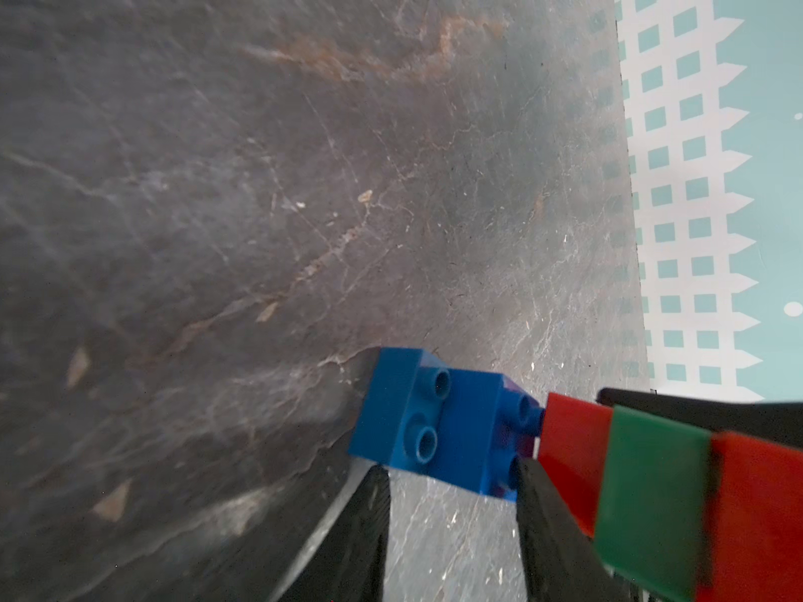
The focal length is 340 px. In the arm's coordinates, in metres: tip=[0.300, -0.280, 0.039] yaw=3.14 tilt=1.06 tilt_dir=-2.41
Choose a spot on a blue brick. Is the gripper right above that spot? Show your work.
Blue brick: pixel (447, 423)
Going straight down, the gripper lands at: (449, 482)
Gap right in the image ~ 0.005 m
Gap up in the image ~ 0.014 m
Image right, in the arm's axes = (cos(yaw), sin(yaw)) = (cos(3.14), sin(3.14)) = (-1.000, 0.002)
Image up, in the arm's axes = (-sin(yaw), cos(yaw)) = (-0.002, -1.000)
Move = gap right * image right + gap up * image up = 0.005 * (-1.000, 0.002) + 0.014 * (-0.002, -1.000) = (-0.005, -0.014) m
Goal = tip + move = (0.300, -0.280) + (-0.005, -0.014) = (0.295, -0.294) m
Distance to move = sqrt((-0.005)**2 + (-0.014)**2) = 0.015 m
Lined up (within 0.02 m)? 0.015 < 0.02, so yes
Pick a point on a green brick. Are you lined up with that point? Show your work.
Green brick: pixel (648, 540)
Going straight down, the gripper lands at: (449, 482)
Gap right in the image ~ 0.016 m
Gap up in the image ~ -0.007 m
Image right, in the arm's axes = (cos(yaw), sin(yaw)) = (cos(3.14), sin(3.14)) = (-1.000, 0.002)
Image up, in the arm's axes = (-sin(yaw), cos(yaw)) = (-0.002, -1.000)
Move = gap right * image right + gap up * image up = 0.016 * (-1.000, 0.002) + (-0.007) * (-0.002, -1.000) = (-0.016, 0.007) m
Goal = tip + move = (0.300, -0.280) + (-0.016, 0.007) = (0.284, -0.273) m
Distance to move = sqrt((-0.016)**2 + 0.007**2) = 0.017 m
Lined up (within 0.02 m)? 0.017 < 0.02, so yes
